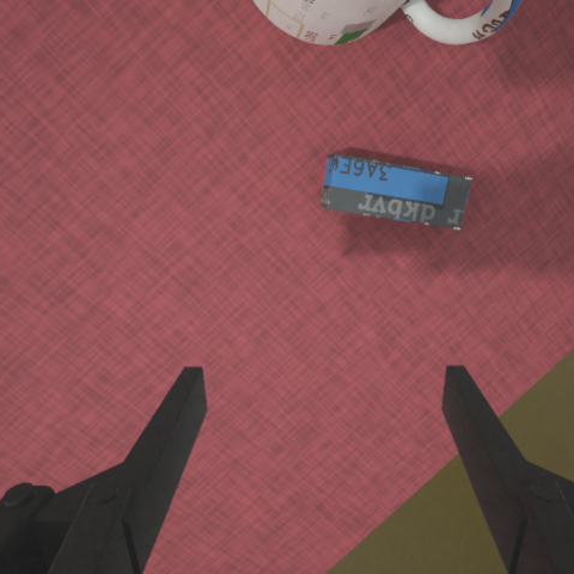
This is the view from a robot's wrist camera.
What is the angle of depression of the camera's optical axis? 75 degrees
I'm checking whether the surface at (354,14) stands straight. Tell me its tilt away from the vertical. 1 degree
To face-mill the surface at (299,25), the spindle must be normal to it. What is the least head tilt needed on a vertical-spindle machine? 89 degrees
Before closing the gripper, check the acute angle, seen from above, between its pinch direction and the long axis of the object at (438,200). 9 degrees
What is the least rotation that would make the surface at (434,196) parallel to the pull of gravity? 90 degrees
